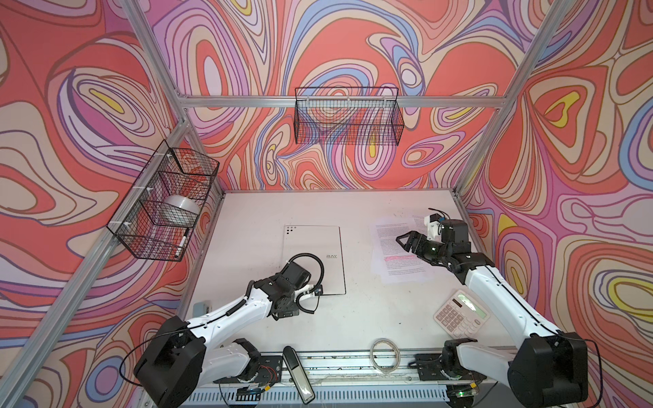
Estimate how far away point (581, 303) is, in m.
0.660
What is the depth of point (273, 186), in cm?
125.5
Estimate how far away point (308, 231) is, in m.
1.070
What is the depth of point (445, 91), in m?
0.933
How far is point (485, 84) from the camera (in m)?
0.913
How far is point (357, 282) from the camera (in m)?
0.928
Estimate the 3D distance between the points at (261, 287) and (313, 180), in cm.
72.3
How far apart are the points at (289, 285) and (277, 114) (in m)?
0.676
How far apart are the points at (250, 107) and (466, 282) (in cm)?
93.4
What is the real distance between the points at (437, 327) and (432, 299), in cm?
9.7
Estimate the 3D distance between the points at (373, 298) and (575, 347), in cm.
55.7
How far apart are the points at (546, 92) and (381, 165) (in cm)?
61.0
